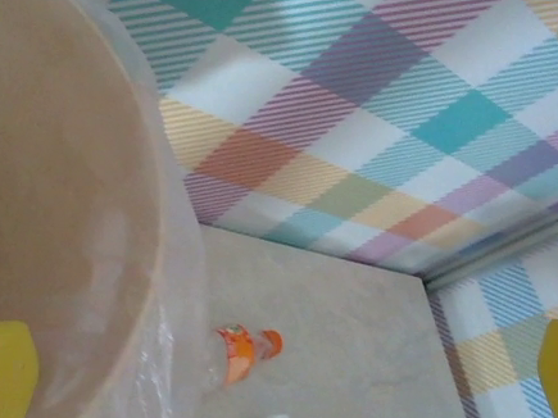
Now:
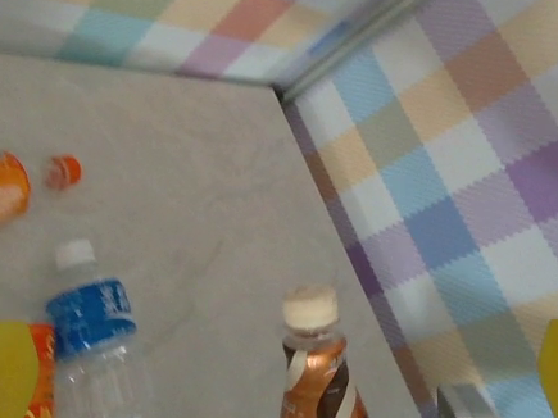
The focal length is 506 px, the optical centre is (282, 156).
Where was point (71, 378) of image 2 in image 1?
out of view
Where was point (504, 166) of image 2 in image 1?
out of view
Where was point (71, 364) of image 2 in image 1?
out of view
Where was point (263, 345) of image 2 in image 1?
out of view
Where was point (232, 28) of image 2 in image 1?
[404, 229]
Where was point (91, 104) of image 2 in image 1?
[286, 281]
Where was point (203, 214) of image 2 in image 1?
[361, 399]
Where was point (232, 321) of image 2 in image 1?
out of view
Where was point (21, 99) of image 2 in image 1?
[240, 273]
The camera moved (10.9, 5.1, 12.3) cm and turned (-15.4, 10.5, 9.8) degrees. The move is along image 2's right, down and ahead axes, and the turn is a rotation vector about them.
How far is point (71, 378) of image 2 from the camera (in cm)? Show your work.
In image 1: out of view, so can't triangulate
Depth ~ 41.1 cm
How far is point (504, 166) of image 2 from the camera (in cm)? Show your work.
In image 1: out of view, so can't triangulate
Depth ~ 70.1 cm
